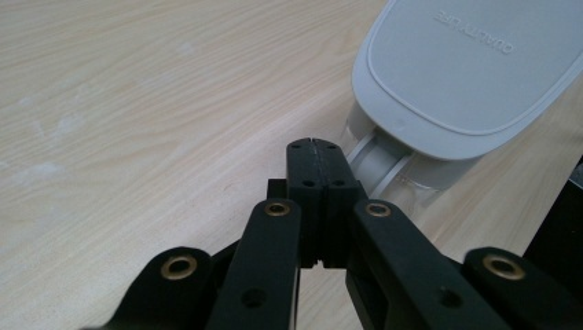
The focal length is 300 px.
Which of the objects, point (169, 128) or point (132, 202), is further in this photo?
point (169, 128)

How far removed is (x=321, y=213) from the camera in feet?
0.284

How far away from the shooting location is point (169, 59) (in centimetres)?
29.5

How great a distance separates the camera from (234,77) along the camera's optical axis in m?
0.291

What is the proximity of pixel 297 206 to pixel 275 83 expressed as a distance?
235mm

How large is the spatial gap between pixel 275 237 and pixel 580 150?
1.193ft

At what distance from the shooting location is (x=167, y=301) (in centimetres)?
5.2

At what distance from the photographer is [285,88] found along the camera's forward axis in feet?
0.953

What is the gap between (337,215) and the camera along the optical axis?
8.3 centimetres

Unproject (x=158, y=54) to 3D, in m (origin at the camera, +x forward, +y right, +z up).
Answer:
(0.298, -0.133, 0.111)

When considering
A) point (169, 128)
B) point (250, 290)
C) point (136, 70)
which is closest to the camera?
point (250, 290)

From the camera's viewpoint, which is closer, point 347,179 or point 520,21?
point 347,179

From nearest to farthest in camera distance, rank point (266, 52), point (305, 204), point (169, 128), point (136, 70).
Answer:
point (305, 204) < point (169, 128) < point (136, 70) < point (266, 52)

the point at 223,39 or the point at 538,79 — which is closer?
the point at 538,79

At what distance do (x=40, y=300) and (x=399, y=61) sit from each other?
0.234 meters

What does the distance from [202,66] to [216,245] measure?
0.183 meters

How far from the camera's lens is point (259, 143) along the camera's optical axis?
0.249m

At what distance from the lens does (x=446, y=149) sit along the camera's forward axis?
0.423 ft

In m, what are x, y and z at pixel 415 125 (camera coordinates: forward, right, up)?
(0.133, 0.055, 0.018)

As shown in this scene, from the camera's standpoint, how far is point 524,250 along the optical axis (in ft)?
0.727

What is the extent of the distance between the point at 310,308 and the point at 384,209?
0.425ft

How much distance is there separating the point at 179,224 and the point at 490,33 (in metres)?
0.206

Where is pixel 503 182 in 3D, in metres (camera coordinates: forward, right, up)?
(0.256, 0.184, -0.015)
